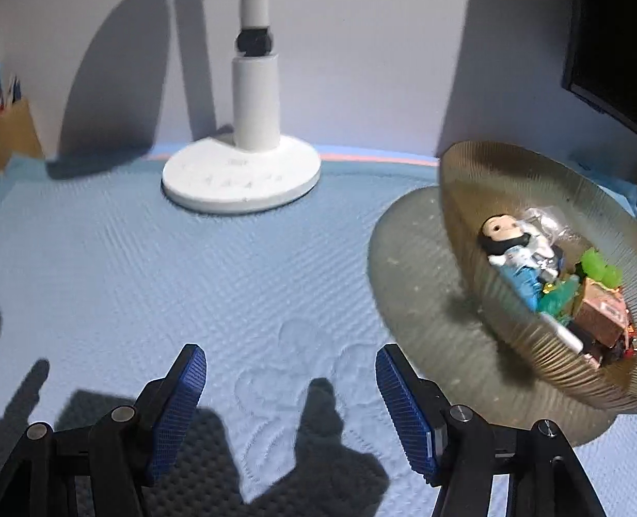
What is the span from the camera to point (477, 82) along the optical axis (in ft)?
1.035

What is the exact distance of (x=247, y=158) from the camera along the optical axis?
29.6 cm

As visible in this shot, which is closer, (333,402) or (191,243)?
(333,402)

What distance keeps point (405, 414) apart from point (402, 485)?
7.2 cm

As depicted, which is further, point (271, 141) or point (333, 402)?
point (271, 141)

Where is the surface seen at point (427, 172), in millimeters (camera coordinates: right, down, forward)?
(121, -95, 328)

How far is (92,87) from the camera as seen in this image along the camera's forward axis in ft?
0.993

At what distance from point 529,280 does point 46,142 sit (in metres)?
0.621

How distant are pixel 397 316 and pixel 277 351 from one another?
77 millimetres

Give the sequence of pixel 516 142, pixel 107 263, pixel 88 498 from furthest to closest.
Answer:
pixel 516 142 → pixel 107 263 → pixel 88 498

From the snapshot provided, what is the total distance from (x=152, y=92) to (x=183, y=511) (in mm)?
424

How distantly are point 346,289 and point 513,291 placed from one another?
4.35 inches

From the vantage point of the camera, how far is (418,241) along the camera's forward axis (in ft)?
0.807

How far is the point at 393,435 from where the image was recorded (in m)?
0.138

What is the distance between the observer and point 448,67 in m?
0.308

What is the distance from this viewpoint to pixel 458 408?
0.246ft

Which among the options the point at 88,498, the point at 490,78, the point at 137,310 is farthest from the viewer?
the point at 490,78

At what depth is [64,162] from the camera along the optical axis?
0.311 m

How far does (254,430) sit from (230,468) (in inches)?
0.91

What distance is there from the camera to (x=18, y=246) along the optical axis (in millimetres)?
203

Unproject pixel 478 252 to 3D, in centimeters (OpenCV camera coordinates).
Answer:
(7.4, -0.3, 13.5)

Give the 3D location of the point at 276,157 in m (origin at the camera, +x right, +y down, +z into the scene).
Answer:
(-0.040, -0.099, 0.301)

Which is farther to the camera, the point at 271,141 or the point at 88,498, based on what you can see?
the point at 271,141
